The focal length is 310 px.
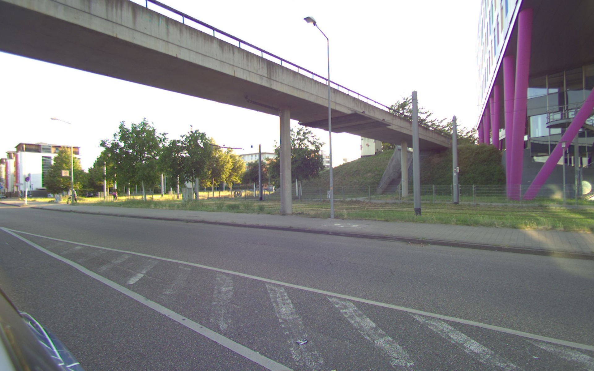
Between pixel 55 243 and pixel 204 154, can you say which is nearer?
pixel 55 243

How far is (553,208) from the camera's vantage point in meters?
18.1

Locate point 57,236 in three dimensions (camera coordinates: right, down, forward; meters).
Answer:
(-7.65, 1.65, 10.04)

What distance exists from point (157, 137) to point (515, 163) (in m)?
30.7

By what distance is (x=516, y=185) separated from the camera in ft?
77.6

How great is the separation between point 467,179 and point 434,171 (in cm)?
427

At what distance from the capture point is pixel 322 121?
21102 millimetres

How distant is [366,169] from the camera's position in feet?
140

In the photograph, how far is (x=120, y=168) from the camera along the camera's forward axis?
28934mm

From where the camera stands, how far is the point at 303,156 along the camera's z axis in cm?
3336

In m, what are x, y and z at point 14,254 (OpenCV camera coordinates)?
(-6.61, 1.62, 7.33)

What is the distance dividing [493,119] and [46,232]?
139ft

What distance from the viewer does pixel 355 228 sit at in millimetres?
11306

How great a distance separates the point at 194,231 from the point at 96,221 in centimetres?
737

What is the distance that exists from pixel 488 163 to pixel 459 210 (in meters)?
17.8

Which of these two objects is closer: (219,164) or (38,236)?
(38,236)

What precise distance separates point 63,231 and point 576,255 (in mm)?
15620

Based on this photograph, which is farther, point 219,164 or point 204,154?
point 219,164

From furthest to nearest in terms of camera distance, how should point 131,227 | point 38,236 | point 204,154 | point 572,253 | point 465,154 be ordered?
point 465,154 > point 204,154 > point 131,227 > point 38,236 > point 572,253

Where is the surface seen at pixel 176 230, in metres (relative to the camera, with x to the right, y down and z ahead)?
(-4.45, 1.71, 11.83)

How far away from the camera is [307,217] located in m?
15.0

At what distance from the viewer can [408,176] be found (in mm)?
31531

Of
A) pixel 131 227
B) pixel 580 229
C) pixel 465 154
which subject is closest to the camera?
pixel 580 229
